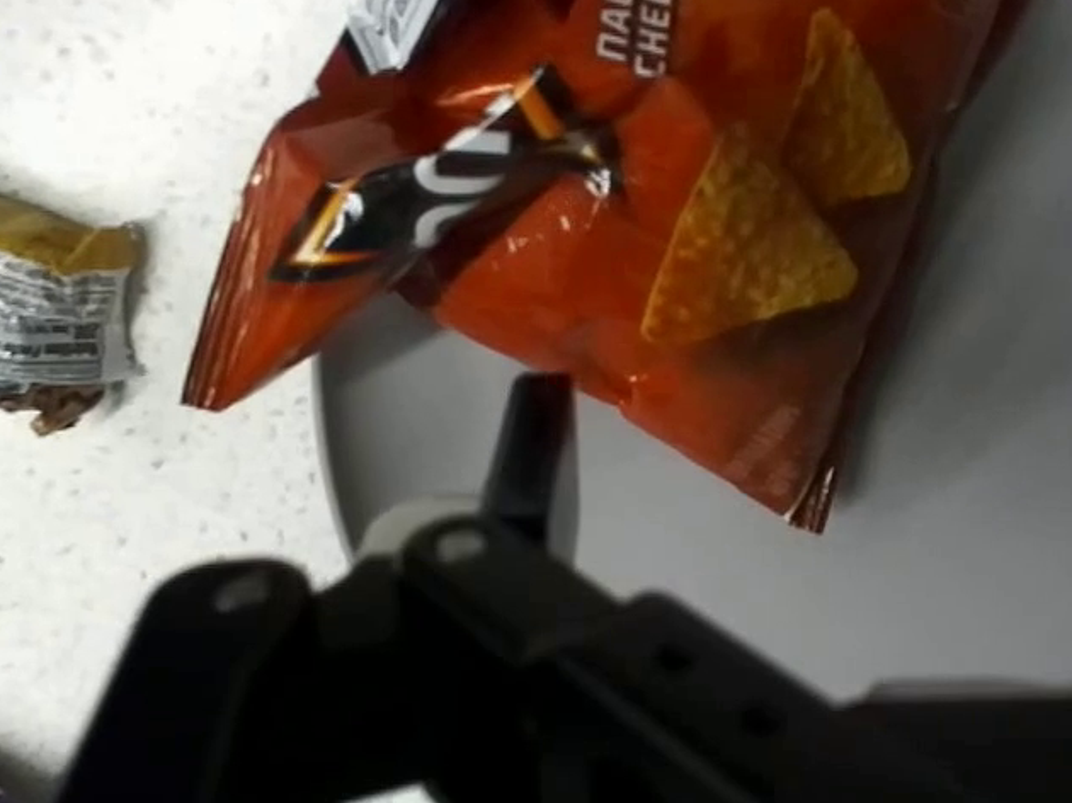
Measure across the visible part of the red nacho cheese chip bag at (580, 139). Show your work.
Physical span ≈ 11.3 cm
Endpoints: (318, 87), (920, 207)
Apparent span = sqrt((920 - 318)^2 + (207 - 87)^2) = 614 px
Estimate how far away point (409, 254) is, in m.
0.208
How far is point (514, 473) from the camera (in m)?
0.132
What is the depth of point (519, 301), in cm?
23.2
